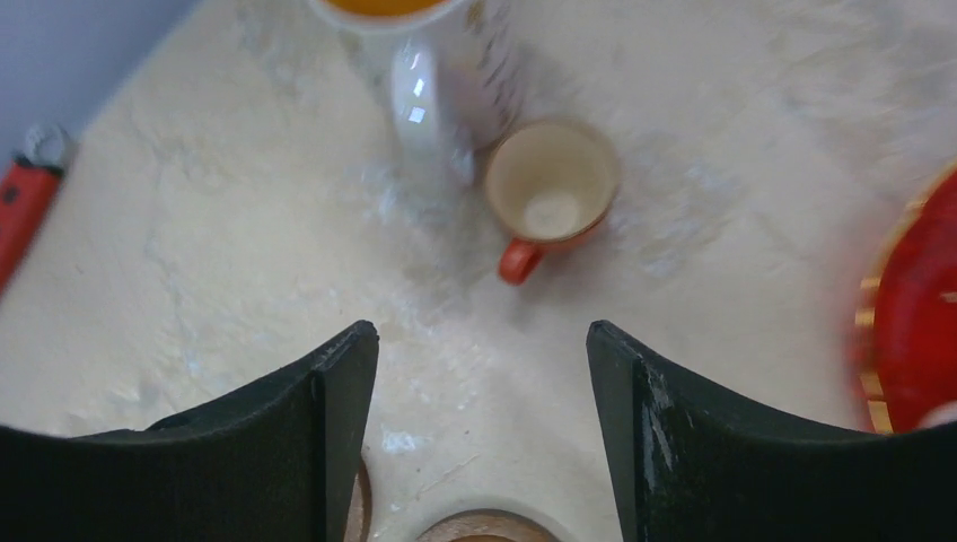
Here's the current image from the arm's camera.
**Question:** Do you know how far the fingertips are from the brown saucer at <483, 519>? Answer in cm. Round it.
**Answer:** Distance from the fingertips to the brown saucer at <483, 519>: 16 centimeters.

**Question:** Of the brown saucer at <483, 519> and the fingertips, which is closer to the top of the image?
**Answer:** The fingertips are closer to the top edge than the brown saucer at <483, 519>.

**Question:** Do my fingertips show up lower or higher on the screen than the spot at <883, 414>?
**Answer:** In the shot, the fingertips appear higher than the spot at <883, 414>.

